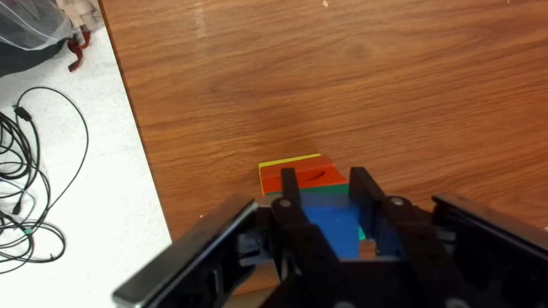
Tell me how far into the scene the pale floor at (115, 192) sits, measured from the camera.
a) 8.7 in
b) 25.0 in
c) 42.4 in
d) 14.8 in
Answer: c
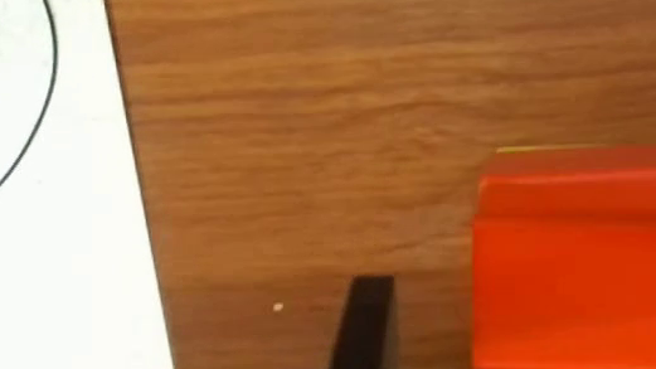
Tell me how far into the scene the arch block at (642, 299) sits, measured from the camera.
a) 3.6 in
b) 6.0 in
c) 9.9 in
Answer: b
